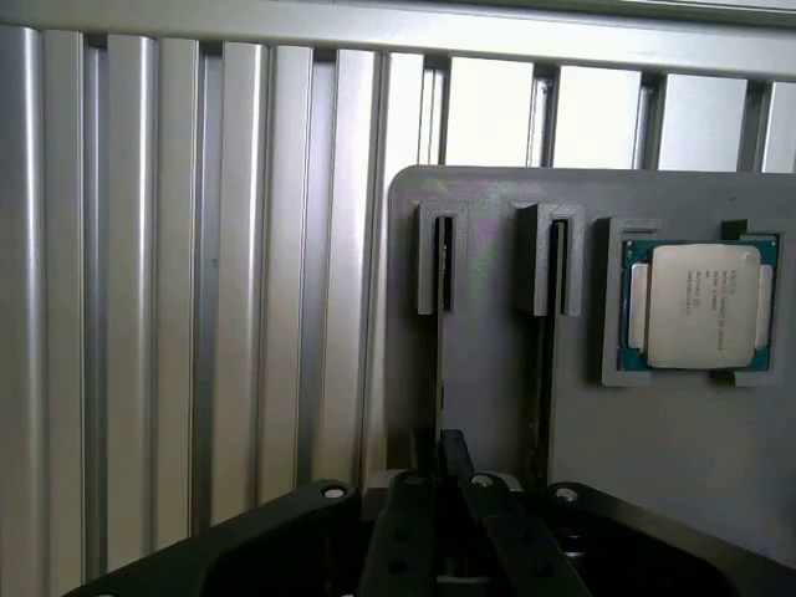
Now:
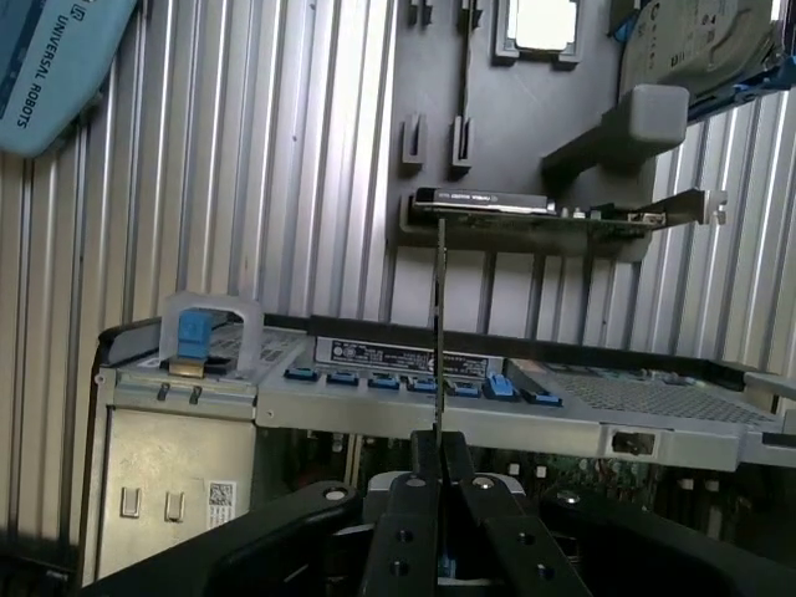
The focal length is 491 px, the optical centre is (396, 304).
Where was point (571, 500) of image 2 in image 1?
on the gripper
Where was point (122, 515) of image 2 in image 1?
out of view
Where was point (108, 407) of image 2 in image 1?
out of view
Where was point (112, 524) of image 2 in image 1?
out of view
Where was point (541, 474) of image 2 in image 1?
out of view
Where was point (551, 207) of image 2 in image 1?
out of view
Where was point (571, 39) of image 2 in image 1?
[765, 341]
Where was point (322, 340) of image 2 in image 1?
out of view
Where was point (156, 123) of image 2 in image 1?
out of view
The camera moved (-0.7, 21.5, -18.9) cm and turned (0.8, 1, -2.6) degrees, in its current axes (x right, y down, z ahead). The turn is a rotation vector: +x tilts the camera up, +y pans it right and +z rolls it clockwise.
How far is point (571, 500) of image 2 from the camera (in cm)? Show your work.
In image 1: it moves with the camera, so can't triangulate
Estimated depth ≈ 10.0 cm
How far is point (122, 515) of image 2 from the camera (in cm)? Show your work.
In image 1: out of view, so can't triangulate
Estimated depth ≈ 22.2 cm
